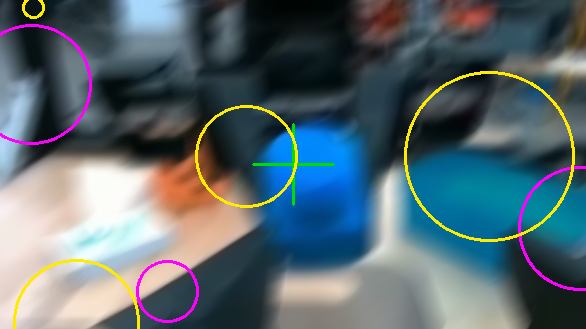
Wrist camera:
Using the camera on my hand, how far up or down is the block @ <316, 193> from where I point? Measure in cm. 0.7 cm up
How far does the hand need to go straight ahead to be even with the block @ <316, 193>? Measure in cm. 1.5 cm
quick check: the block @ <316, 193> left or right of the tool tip left
